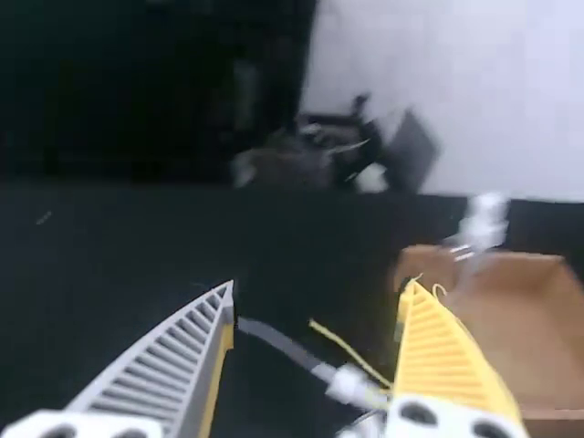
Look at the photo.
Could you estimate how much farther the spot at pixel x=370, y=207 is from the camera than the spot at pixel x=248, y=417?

around 0.198 metres

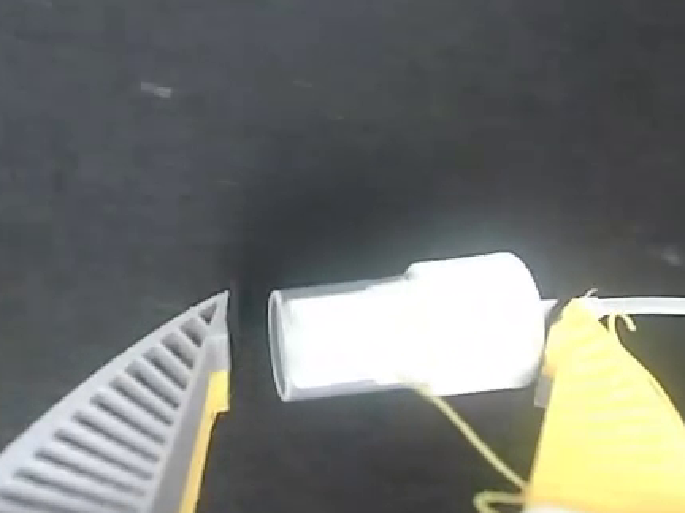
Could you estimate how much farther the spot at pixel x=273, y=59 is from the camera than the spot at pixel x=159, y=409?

around 0.022 metres

